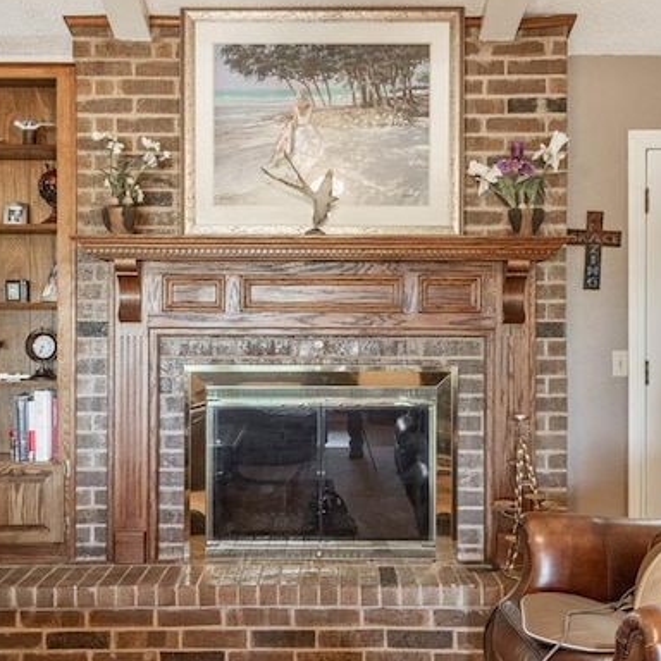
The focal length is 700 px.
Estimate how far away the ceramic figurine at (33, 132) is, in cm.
288.1
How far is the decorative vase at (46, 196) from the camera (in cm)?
295.3
